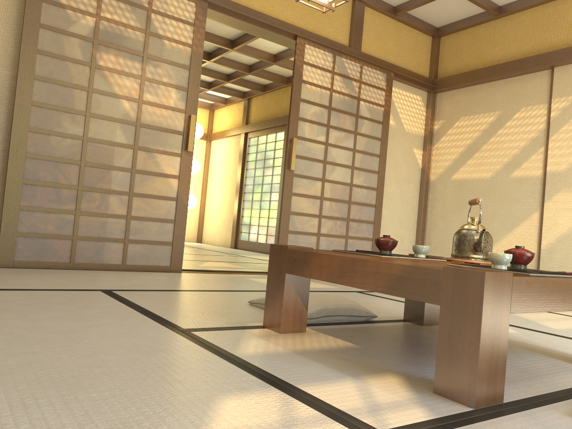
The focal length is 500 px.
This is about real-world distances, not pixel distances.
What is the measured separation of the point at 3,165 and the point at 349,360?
114 inches

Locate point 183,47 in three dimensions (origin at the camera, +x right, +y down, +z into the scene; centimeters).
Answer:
(-83, -136, 402)

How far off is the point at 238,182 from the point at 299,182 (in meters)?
4.90

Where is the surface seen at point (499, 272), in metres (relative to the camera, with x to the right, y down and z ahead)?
(0.56, 0.15, 1.30)

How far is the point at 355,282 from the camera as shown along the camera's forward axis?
1.65 metres

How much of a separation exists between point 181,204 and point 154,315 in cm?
202

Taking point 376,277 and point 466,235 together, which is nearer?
point 376,277

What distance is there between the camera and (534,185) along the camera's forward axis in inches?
192

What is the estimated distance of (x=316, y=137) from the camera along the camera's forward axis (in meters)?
4.84

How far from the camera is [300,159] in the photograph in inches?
186

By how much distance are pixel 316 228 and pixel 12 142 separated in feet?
8.88

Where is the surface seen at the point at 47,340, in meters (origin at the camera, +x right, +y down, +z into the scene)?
(-0.75, 0.39, 1.55)

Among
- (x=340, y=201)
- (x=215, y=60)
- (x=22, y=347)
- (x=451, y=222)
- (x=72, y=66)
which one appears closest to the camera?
(x=22, y=347)

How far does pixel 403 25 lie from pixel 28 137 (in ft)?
13.7

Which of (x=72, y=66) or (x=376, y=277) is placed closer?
(x=376, y=277)

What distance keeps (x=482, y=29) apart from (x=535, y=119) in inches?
49.8

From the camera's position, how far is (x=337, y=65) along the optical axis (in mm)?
4973

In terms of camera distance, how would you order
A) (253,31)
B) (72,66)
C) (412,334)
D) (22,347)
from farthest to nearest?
(253,31)
(72,66)
(412,334)
(22,347)

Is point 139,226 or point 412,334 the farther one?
point 139,226

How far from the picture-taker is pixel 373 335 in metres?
2.11

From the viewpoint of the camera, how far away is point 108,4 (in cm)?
367

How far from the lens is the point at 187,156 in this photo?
4054mm

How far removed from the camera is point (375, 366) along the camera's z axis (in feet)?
5.22
